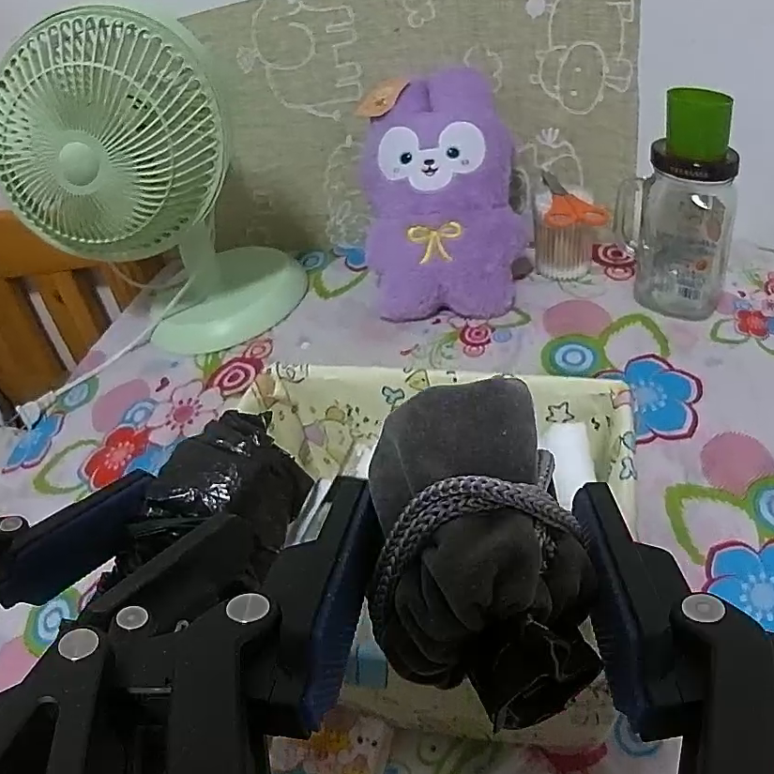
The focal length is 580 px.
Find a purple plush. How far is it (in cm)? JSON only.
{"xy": [448, 235], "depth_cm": 45.4}
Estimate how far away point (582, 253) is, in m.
0.51
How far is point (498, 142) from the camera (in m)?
0.46
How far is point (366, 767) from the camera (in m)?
0.20
